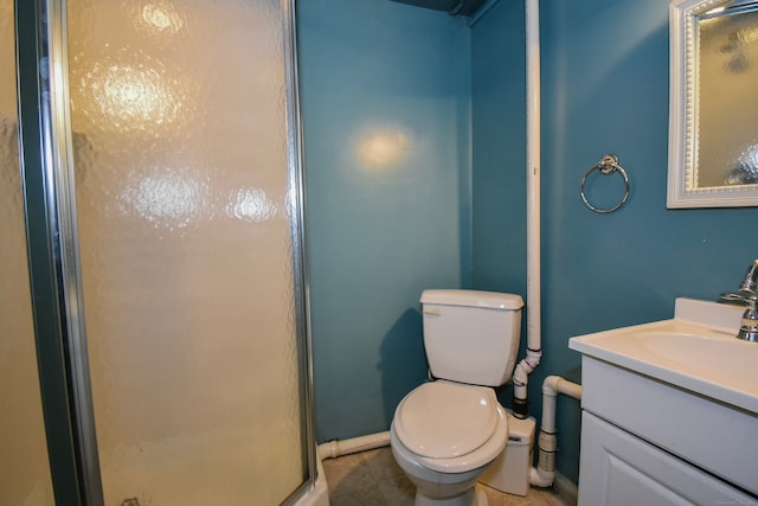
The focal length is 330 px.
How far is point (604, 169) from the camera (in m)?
1.113
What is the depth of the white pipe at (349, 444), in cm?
162.6
